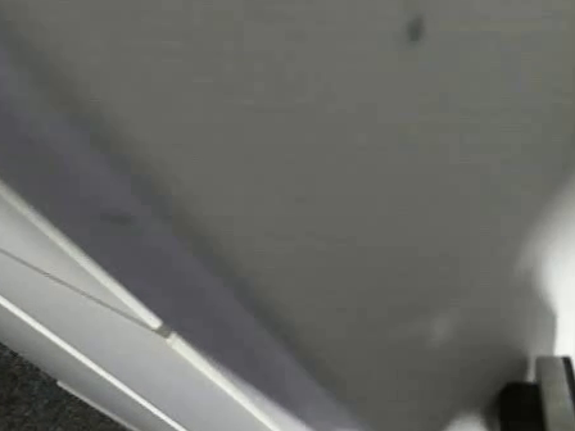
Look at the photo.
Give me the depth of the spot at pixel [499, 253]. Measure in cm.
14.1 cm
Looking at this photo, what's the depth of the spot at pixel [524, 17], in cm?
12.3 cm
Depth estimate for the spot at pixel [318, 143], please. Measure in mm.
101 mm
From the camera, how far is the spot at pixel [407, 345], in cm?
13.0 cm
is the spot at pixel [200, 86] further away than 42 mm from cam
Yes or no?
yes
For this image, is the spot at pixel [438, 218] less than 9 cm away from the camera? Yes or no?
no
